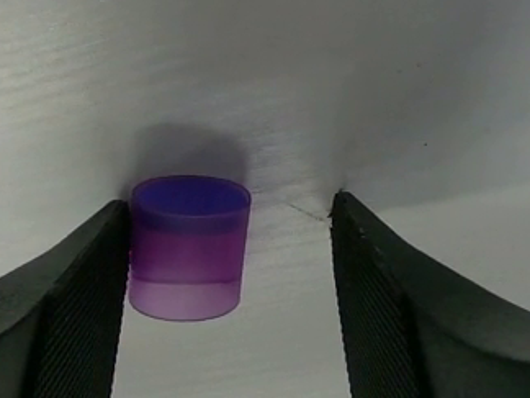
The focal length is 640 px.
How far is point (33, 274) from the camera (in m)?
0.099
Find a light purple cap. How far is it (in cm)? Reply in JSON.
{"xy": [187, 249], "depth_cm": 13.6}
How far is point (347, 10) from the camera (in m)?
0.125
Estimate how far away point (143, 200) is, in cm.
13.8
